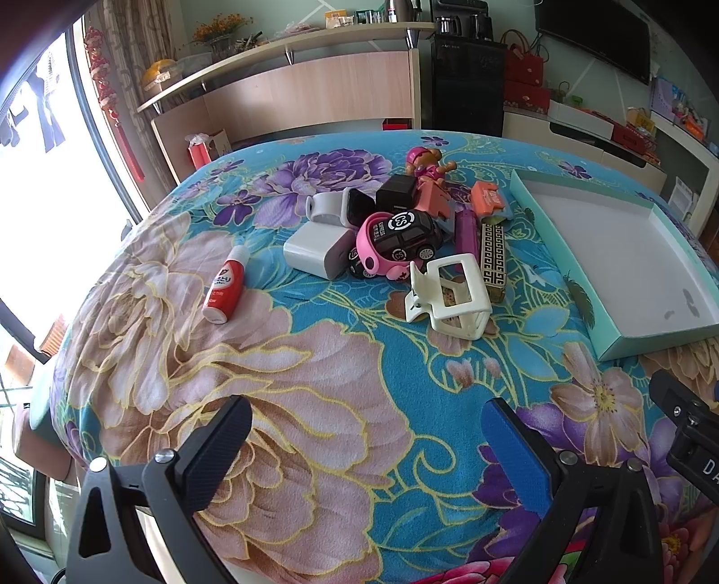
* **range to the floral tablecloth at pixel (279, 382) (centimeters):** 15.9
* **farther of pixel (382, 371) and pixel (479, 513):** pixel (382, 371)
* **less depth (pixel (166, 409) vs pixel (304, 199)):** pixel (166, 409)
